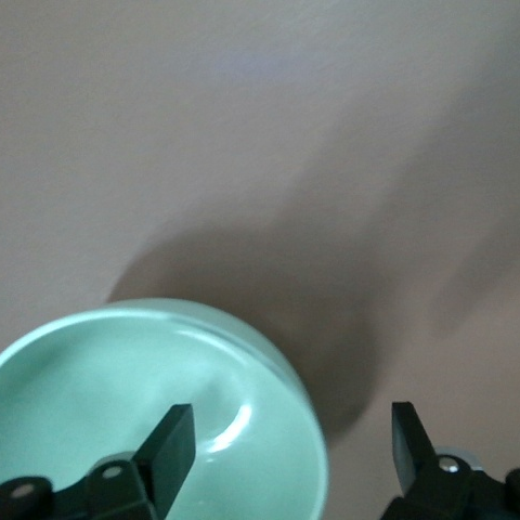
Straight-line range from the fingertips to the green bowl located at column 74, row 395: 9.6 cm.
